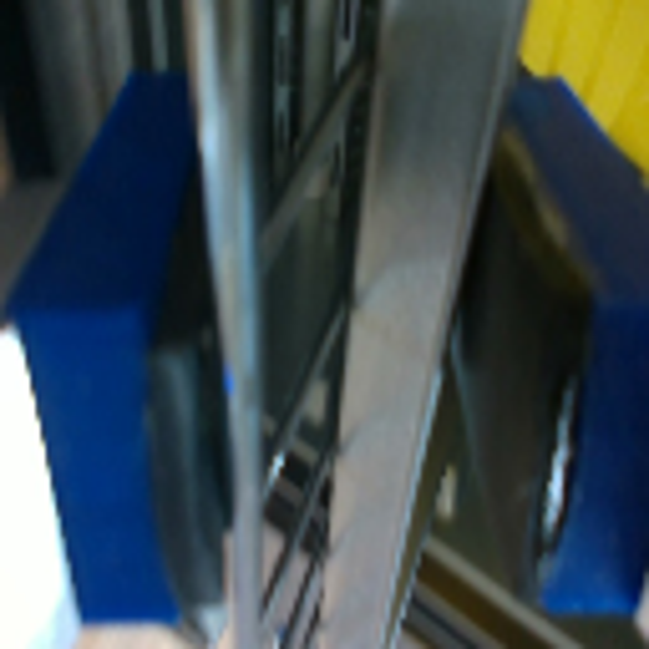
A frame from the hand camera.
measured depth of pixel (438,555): 20 cm.
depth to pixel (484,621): 20 cm.
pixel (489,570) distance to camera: 20 cm.
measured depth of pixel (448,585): 20 cm.
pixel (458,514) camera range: 21 cm.
